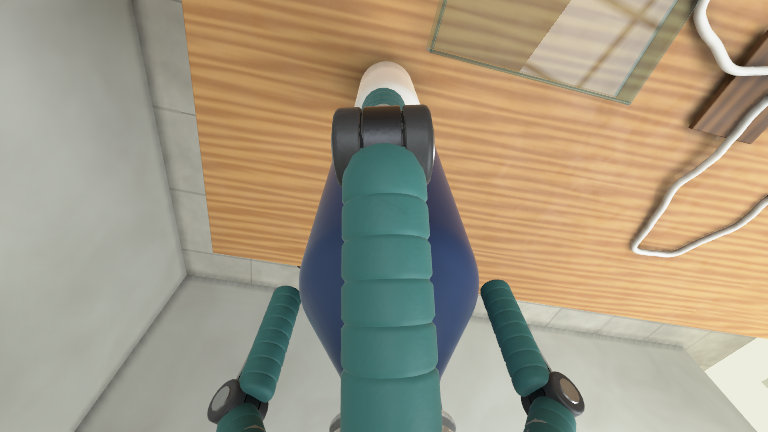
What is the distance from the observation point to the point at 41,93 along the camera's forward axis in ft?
2.328

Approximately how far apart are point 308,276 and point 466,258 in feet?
0.192

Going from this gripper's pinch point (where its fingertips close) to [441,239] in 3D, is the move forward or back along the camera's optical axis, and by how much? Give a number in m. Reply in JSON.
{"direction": "back", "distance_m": 0.026}

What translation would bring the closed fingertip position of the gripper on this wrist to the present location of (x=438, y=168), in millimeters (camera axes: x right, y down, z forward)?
(27, -38, 30)

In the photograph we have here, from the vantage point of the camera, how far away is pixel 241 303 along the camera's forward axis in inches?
59.96

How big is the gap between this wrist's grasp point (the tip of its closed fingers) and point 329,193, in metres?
0.037

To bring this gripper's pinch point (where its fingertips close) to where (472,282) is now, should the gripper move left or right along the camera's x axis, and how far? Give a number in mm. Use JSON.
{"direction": "right", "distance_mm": 31}

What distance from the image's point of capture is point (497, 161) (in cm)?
45.1

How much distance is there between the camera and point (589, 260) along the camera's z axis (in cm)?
56.9

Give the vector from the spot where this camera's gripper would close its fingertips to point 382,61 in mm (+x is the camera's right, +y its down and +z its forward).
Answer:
(-4, -203, 241)

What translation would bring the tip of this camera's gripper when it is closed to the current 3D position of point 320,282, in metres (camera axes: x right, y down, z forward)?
(-0.024, 0.011, -0.026)

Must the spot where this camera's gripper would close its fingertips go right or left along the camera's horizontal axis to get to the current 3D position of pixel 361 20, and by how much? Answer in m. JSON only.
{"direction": "left", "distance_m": 0.028}

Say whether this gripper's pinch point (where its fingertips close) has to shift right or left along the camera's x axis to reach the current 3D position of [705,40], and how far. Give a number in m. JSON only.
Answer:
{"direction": "right", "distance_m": 0.371}

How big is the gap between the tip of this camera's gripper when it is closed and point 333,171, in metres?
0.056

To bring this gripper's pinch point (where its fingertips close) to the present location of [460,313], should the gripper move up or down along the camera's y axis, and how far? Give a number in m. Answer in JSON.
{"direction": "down", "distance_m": 0.022}

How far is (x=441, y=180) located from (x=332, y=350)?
9.2cm

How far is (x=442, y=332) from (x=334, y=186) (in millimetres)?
80

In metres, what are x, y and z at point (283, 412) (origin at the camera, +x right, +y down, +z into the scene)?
(-0.393, 0.768, 1.184)

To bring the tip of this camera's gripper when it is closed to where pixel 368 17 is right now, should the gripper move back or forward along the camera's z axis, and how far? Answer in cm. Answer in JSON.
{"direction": "forward", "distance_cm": 21.5}

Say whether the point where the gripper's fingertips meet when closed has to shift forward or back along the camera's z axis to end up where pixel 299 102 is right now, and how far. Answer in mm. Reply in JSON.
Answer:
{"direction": "forward", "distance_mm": 268}
